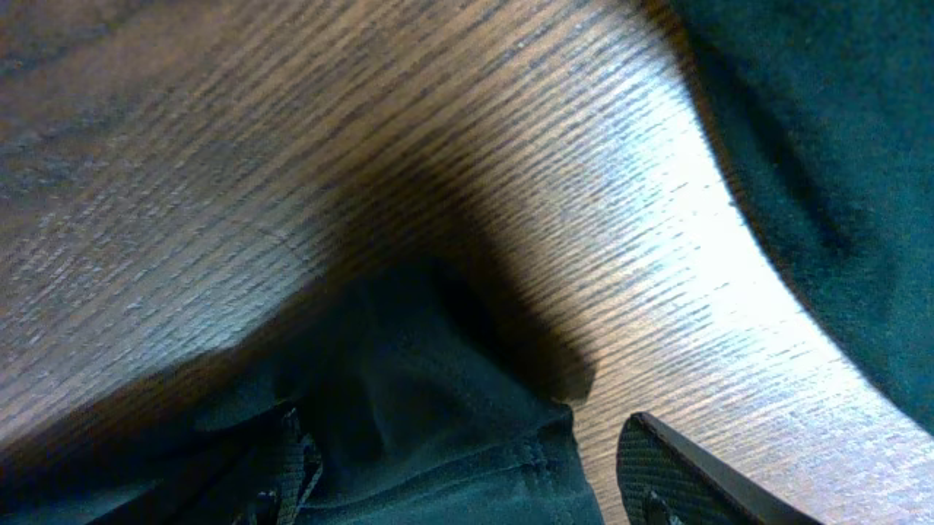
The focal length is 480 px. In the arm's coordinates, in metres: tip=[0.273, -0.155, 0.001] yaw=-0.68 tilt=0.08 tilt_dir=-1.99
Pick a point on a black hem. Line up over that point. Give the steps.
Black hem: at (437, 409)
Where the gripper would land: (461, 430)
Error right in the image ≈ -0.004 m
Error up in the image ≈ 0.005 m
Image right, in the arm's axes = (cos(yaw), sin(yaw)) = (cos(-0.68), sin(-0.68)) = (0.778, -0.629)
Image up, in the arm's axes = (-sin(yaw), cos(yaw)) = (0.629, 0.778)
Move = error right × image right + error up × image up = -0.004 × (0.778, -0.629) + 0.005 × (0.629, 0.778) = (0.000, 0.006) m
New position = tip + move = (0.273, -0.155) + (0.000, 0.006) = (0.273, -0.149) m
Length of the move = √(0.000² + 0.006²) = 0.006 m
Lined up already (within 0.02 m)? 0.006 < 0.02, so yes
